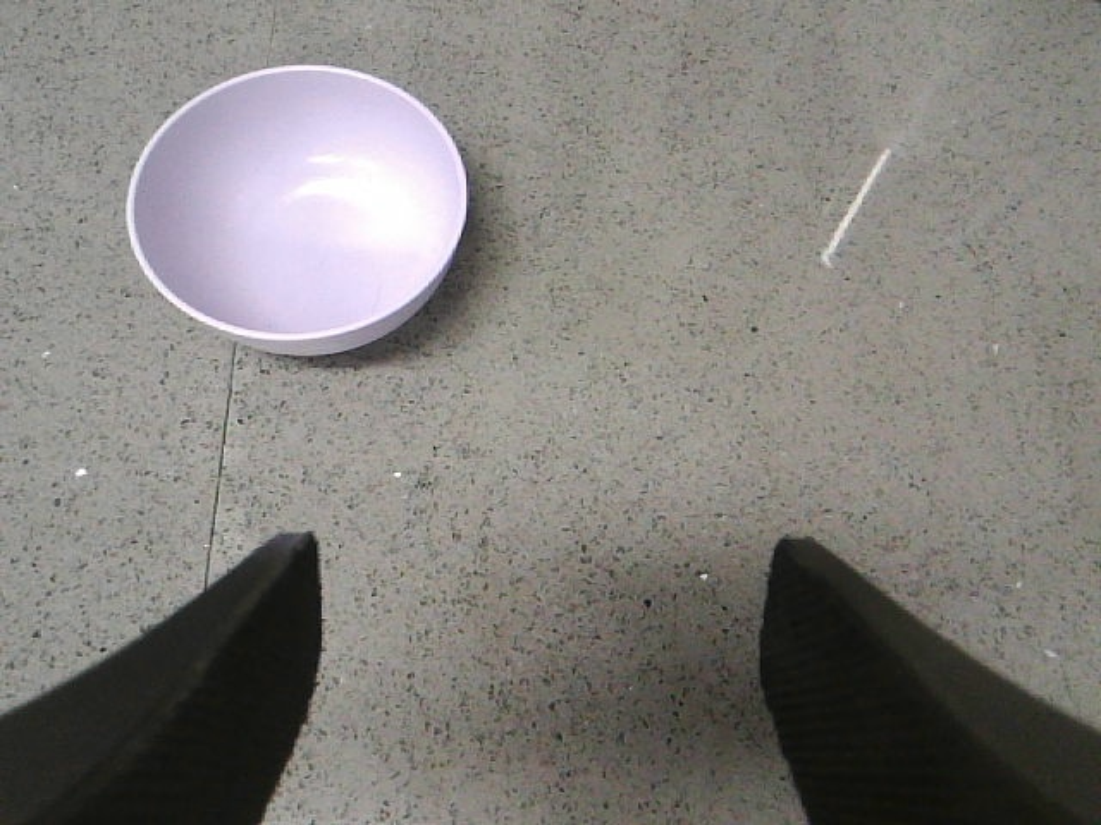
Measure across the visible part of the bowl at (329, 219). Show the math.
Actual size ≈ 13.5 cm
Opposite edges: (156, 133), (442, 275)
Size in the image = √((442 - 156)² + (275 - 133)²) = 319 px
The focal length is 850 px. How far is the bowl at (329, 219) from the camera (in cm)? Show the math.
Depth = focal length · actual size / size in the image = 850 · 13.5 / 319 = 36.0 cm
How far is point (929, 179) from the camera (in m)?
0.443
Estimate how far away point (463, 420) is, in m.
0.372
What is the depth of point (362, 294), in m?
0.384
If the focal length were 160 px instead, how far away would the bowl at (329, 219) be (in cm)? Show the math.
Depth = focal length · actual size / size in the image = 160 · 13.5 / 319 = 6.8 cm
